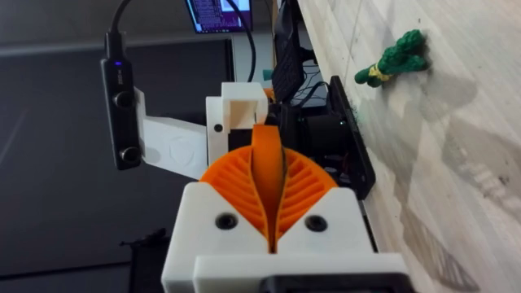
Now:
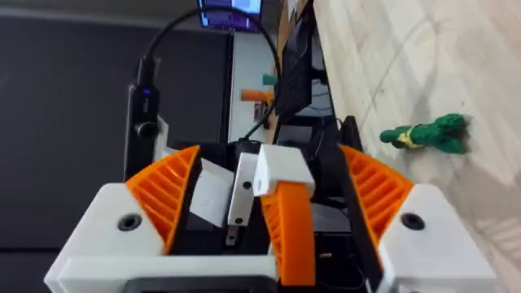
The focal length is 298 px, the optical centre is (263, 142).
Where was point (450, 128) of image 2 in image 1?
[410, 45]
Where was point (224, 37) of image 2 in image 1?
[222, 42]
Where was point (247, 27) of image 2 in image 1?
[240, 26]
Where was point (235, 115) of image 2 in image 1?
hidden
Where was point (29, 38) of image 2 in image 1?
[39, 72]
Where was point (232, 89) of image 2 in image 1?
hidden
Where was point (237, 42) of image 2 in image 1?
[235, 45]
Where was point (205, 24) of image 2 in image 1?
[199, 30]
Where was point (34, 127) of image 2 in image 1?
[53, 154]
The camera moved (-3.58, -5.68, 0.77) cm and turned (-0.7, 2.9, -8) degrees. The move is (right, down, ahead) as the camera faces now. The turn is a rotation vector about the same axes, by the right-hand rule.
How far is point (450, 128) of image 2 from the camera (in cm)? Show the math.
Match in image 1: (410, 45)
Lens distortion: small
With the camera's turn undone = (410, 45) rotated by (0.7, -2.9, 8) degrees = (404, 63)
Shift in y = 63 − 128 = -65 px
Pixels from centre = 63 − 142 = -79 px
Depth = (focal length × move down − pixels from centre × move ahead) ÷ shift = (298 × (-5.68) − (-79) × 0.77) ÷ (-65) = (-1692.64 − (-60.83)) ÷ (-65) = -1631.81 ÷ (-65) = 25.1 cm
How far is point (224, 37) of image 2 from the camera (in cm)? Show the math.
Match in image 1: (222, 42)
Lens distortion: small
With the camera's turn undone = (222, 42) rotated by (0.7, -2.9, 8) degrees = (221, 31)
Shift in y = 31 − 37 = -6 px, too small to triangulate
Depth ≈ 268.6 cm
